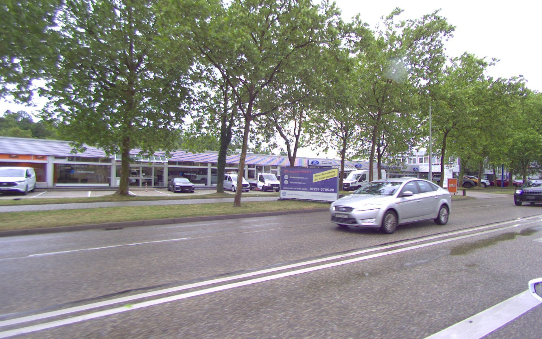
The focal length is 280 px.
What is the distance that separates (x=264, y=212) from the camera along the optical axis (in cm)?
1210

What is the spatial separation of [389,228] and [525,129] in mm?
34398

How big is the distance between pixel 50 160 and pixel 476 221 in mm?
31453

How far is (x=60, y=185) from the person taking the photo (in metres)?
25.7

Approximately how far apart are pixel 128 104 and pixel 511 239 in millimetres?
16119

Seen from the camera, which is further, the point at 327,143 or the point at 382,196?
the point at 327,143

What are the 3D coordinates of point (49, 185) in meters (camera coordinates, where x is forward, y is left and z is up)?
(25.22, 20.26, -1.18)

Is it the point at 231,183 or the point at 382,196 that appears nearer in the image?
the point at 382,196

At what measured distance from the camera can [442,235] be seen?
694 cm

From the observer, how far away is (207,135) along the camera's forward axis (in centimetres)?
2097

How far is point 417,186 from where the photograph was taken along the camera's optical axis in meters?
9.22

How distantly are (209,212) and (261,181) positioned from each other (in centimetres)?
1996

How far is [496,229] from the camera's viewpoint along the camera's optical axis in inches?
312

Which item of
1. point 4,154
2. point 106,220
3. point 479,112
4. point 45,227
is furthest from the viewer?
point 4,154

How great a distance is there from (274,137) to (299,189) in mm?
4279

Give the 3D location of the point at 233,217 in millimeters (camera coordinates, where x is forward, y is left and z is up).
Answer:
(10857, 1544, -1705)

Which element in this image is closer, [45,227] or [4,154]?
[45,227]

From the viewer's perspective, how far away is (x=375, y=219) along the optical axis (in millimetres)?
7871

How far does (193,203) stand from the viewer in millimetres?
13135

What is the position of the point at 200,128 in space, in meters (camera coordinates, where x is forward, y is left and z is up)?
(20.19, 5.29, 3.00)

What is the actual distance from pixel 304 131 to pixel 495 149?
25.9 m

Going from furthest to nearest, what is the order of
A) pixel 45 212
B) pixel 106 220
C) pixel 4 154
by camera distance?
1. pixel 4 154
2. pixel 45 212
3. pixel 106 220

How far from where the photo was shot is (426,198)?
28.0 feet
